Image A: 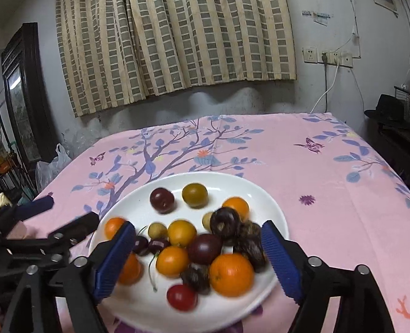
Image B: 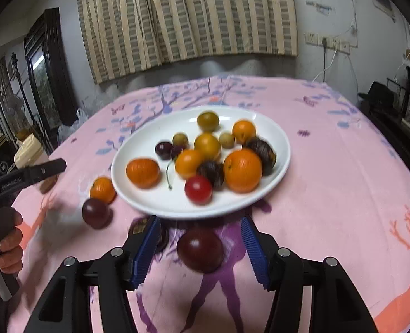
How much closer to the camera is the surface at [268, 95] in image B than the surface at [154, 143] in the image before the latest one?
0.106 m
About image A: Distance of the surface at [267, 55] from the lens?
0.762 m
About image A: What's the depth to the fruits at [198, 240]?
0.189 m
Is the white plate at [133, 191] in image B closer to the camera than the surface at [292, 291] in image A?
no
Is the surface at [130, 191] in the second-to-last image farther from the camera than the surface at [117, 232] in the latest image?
yes
